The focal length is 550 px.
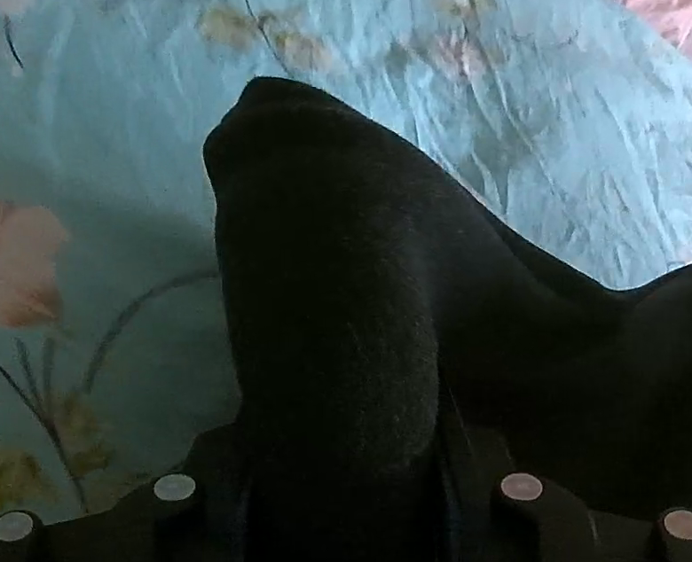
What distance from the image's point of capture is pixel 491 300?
0.138 metres

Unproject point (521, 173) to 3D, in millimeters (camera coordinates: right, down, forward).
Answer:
(108, -65, 319)

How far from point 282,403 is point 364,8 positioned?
316 mm

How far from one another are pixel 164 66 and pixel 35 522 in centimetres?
20.7

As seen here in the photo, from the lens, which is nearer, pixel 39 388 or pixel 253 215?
pixel 253 215

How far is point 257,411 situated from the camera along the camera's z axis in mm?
96

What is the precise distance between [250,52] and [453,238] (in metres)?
0.178

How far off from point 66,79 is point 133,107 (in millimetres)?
32

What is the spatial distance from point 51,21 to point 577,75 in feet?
1.338

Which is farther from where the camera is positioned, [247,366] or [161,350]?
[161,350]

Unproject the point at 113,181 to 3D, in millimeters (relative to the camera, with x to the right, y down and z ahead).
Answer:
(-87, -36, 188)

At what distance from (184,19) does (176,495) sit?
23.7 centimetres

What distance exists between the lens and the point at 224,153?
131 mm

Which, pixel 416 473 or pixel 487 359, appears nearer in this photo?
pixel 416 473

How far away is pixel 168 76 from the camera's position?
0.727ft

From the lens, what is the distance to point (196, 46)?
0.238m

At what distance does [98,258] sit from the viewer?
0.172 meters

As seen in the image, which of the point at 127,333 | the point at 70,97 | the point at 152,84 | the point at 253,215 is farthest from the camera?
the point at 152,84

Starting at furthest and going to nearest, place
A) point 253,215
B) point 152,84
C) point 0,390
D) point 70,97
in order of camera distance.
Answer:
point 152,84
point 70,97
point 0,390
point 253,215

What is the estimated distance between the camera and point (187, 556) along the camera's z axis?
0.230ft

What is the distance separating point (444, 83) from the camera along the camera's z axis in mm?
337

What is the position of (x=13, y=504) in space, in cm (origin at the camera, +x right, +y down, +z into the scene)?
(-9.1, 6.4, 12.2)

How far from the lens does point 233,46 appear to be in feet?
0.822
